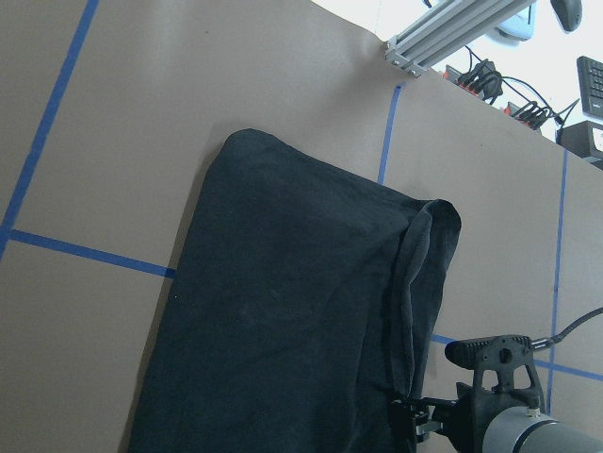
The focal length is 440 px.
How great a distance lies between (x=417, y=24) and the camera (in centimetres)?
58.2

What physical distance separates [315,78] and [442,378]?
450 millimetres

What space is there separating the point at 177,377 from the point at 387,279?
0.925 feet

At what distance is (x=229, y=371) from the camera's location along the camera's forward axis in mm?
475

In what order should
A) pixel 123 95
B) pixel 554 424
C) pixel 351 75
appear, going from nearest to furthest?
pixel 554 424, pixel 123 95, pixel 351 75

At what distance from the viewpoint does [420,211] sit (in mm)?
597

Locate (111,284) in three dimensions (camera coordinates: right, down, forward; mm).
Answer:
(-190, 55, 437)

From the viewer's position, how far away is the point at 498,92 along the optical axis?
2.847ft

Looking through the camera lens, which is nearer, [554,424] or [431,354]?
[554,424]

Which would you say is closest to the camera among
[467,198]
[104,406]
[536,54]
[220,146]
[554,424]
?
[554,424]

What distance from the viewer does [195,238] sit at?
18.52 inches

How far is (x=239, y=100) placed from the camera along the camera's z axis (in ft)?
1.732

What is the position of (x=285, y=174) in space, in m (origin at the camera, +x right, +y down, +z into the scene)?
(-0.019, -0.066, 0.531)

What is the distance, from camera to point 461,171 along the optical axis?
0.690m

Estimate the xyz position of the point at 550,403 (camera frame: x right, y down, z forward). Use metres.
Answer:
(0.410, 0.287, 0.719)

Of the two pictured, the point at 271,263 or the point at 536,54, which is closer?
the point at 271,263

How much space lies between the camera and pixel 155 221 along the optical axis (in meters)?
0.465

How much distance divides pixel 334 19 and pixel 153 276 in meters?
0.424

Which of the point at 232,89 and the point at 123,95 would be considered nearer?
the point at 123,95

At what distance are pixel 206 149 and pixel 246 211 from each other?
0.085 m

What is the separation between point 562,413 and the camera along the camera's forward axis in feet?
2.386

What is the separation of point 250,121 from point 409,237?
0.837 ft

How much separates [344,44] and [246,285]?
0.363 meters
